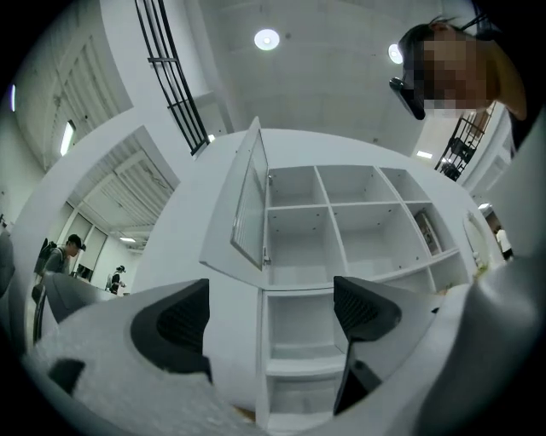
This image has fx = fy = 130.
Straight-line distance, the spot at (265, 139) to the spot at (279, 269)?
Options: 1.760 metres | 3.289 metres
1.760 metres

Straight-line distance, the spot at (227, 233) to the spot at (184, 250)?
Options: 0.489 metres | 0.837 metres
0.837 metres

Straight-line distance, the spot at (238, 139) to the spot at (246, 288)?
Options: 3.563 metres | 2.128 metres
2.128 metres

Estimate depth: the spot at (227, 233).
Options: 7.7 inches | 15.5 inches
7.7 inches

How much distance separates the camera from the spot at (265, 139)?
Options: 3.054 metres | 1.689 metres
1.689 metres

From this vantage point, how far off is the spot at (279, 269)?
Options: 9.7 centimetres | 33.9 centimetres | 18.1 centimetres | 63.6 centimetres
63.6 centimetres

